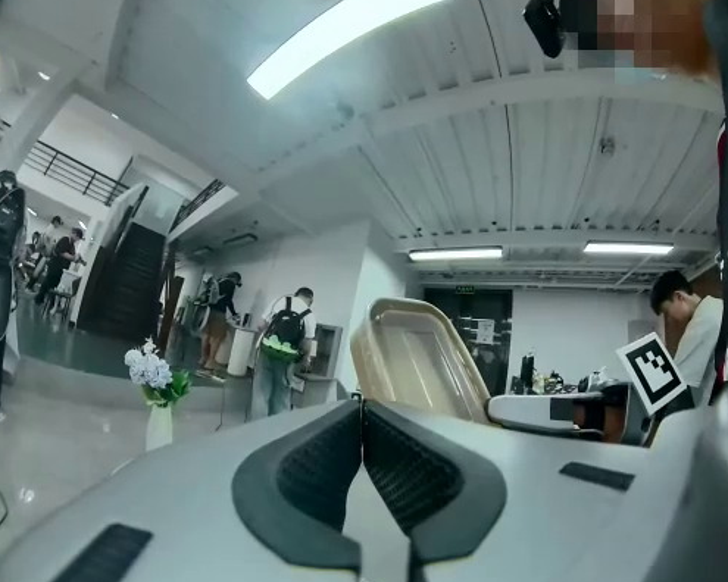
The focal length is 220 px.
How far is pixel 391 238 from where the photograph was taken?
363.3 centimetres

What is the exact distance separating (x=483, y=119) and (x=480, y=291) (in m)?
3.807

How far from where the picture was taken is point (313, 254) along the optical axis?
11.295 ft

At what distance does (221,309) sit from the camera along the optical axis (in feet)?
10.641

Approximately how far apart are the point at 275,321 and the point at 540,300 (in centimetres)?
477.6

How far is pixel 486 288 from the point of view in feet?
14.193

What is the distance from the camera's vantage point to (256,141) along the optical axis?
1.982 m

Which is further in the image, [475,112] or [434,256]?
[434,256]

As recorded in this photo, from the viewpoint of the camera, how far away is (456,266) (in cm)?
402.5

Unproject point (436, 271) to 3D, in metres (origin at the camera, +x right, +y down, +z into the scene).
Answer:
(1.494, -0.414, 4.485)

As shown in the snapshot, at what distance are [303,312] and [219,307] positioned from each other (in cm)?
215.6

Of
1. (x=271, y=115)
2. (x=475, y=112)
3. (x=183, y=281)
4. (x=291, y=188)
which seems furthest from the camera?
(x=183, y=281)

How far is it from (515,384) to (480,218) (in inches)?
115.85

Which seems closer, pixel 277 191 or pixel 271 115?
pixel 271 115

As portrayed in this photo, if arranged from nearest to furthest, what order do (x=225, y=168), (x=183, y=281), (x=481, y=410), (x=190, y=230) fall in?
1. (x=481, y=410)
2. (x=225, y=168)
3. (x=183, y=281)
4. (x=190, y=230)

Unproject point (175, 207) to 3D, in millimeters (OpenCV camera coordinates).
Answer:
(-6315, -2819, 5901)

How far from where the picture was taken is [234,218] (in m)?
3.704

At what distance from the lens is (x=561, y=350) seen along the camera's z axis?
11.071 ft

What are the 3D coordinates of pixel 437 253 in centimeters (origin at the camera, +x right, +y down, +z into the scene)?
(97.6, -50.0, 285.8)

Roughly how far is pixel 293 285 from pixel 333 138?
2278 mm

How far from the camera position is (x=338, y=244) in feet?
10.647

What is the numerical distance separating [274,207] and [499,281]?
419.6 centimetres

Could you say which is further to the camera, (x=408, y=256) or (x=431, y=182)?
(x=408, y=256)
